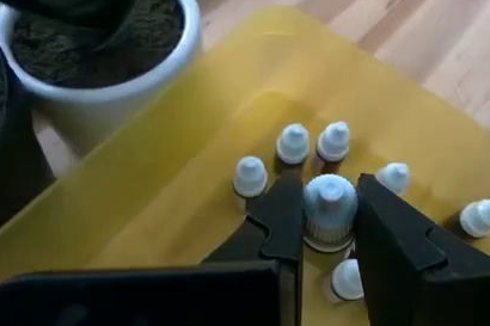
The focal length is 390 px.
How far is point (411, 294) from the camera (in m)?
0.06
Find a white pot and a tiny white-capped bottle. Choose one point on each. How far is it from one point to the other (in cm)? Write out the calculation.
White pot: at (87, 111), depth ≈ 17.3 cm
Tiny white-capped bottle: at (342, 284), depth ≈ 18.7 cm
Gap across the image ≈ 14.3 cm
Depth gap = 18.7 - 17.3 = 1.4 cm
Straight-line distance = √(gap across the image² + depth gap²) = √(14.3² + 1.4²) = 14.4 cm
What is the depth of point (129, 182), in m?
0.20
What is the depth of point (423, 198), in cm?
24.5
